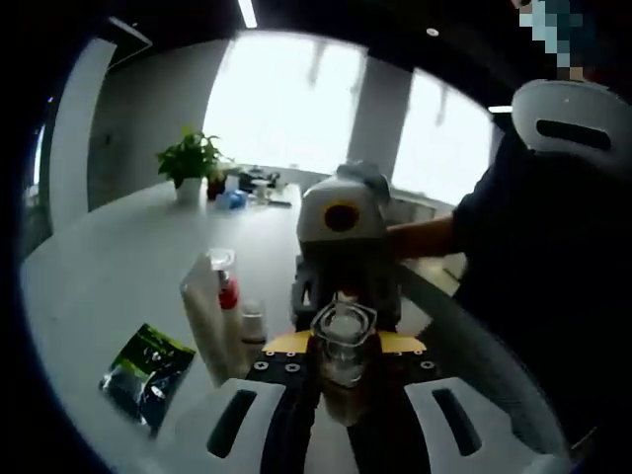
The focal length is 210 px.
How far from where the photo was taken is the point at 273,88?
1758 mm

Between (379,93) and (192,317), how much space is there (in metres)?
2.717

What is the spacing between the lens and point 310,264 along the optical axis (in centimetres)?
18.5

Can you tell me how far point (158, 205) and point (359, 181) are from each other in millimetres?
995

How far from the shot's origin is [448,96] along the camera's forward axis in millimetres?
2073

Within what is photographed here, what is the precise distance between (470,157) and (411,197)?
1277 mm

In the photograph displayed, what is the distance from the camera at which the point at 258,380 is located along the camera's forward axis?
59mm

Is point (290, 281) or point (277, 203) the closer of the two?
point (290, 281)

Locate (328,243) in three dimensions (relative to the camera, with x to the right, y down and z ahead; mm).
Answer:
(-7, 0, 178)

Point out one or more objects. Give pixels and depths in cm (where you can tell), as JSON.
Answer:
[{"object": "clear cap", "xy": [342, 334]}, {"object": "white tube", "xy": [204, 321], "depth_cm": 11.7}, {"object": "small clear jar", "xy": [253, 321]}, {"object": "green sachet", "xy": [146, 367]}, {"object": "potted plant", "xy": [193, 158], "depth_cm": 73.2}, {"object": "white table", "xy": [109, 276]}]

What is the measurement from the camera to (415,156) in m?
2.364

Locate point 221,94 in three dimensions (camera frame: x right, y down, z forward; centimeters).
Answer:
(-127.0, -165.0, 161.9)

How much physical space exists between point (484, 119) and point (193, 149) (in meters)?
3.694

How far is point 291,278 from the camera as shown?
0.456 meters

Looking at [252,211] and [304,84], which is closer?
[252,211]

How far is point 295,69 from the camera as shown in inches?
67.80

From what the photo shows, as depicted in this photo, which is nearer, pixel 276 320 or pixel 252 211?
pixel 276 320

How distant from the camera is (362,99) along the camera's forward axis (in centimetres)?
201.4
